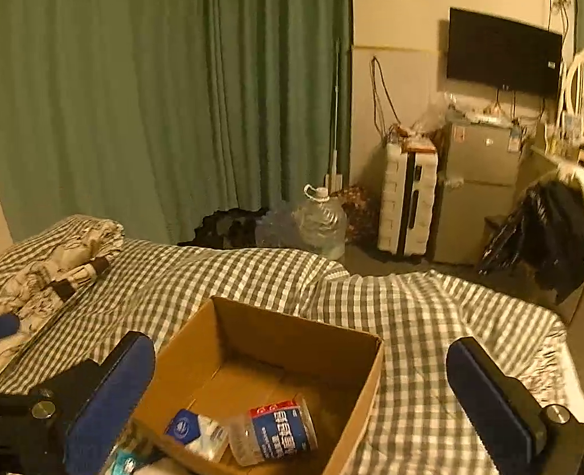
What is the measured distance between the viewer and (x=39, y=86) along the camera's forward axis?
0.906 meters

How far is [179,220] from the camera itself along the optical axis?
79.44 inches

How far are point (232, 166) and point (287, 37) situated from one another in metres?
0.956

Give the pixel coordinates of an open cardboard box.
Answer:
[358,400]

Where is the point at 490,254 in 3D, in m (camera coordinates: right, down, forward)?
(0.709, 0.061, 1.111)

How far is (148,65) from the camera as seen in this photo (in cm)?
148.0

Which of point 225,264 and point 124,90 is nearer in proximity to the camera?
point 225,264

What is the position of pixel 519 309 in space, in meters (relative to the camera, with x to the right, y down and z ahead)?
(0.394, 0.126, 0.510)

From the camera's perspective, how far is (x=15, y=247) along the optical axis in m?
0.625

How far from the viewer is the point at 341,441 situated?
0.257 metres

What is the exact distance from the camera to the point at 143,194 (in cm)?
160.0

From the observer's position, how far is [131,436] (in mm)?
344

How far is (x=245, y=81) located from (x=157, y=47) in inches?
27.50

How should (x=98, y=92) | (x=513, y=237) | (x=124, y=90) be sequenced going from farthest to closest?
(x=124, y=90)
(x=98, y=92)
(x=513, y=237)

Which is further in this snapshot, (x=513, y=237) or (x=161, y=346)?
(x=513, y=237)

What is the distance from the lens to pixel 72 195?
1.158 meters

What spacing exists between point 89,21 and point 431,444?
5.265 ft

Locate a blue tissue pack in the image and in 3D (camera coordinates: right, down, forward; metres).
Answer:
(195, 433), at (-0.112, 0.224, 0.348)

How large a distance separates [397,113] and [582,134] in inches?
46.29
